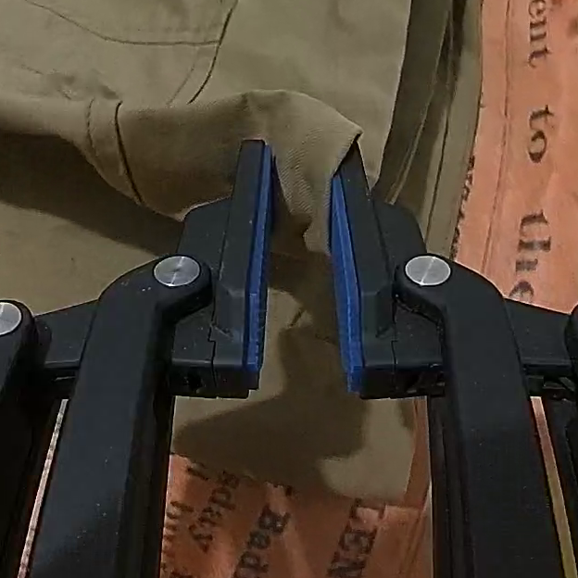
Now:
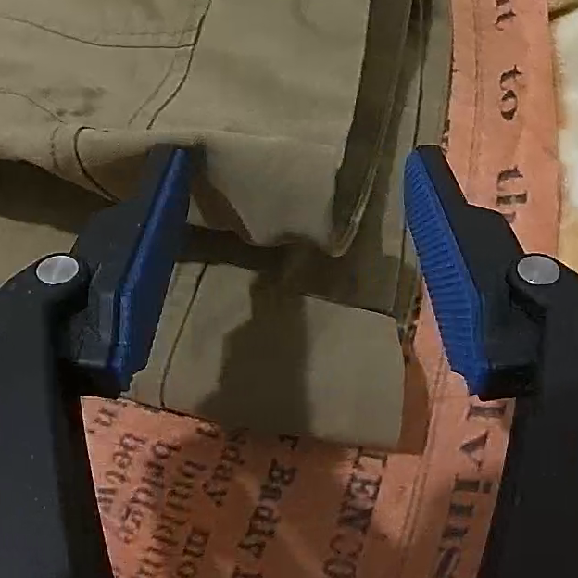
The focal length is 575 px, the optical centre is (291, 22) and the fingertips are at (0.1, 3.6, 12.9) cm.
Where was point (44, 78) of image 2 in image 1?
[64, 66]
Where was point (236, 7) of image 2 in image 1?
[267, 5]
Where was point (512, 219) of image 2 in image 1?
[534, 266]
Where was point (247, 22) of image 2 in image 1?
[278, 21]
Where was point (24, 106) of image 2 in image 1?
[44, 92]
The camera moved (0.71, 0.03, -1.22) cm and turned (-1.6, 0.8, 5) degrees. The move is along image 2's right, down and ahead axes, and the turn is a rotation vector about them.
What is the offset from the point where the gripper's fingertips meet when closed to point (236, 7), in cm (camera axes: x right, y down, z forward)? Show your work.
In image 1: (267, 5)
Lens distortion: small
With the camera's turn undone = (267, 5) rotated by (1.6, -0.8, -5) degrees = (257, -9)
Shift in x = 257 - 236 = 21 px
Pixels from centre = 257 - 291 = -34 px
Depth = (focal length × move right - pixels from centre × move ahead) / shift = (575 × 0.71 - (-34) × (-1.22)) / 21 = (408.25 - 41.48) / 21 = 366.77 / 21 = 17.5 cm
Right of the camera = (x - centre x) × depth / focal length = (236 - 291) × 17.5 / 575 = -1.7 cm
Down from the camera = (y - centre y) × depth / focal length = (7 - 22) × 17.5 / 575 = -0.5 cm
Offset = (right, down, depth) - fingertips = (-1.7, -0.5, 17.5) - (0.1, 3.6, 12.9) = (-1.8, -4.1, 4.6) cm
Would the fingertips close on that exact spot? no
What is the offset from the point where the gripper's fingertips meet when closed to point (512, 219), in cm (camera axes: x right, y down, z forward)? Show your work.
In image 1: (534, 266)
Lens distortion: too large to triangulate
Depth ≈ 17.5 cm
Right of the camera ≈ 7.4 cm
Down from the camera ≈ 6.6 cm
Offset = (right, down, depth) - fingertips = (7.4, 6.6, 17.5) - (0.1, 3.6, 12.9) = (7.3, 3.0, 4.6) cm
Would the fingertips close on that exact spot? no
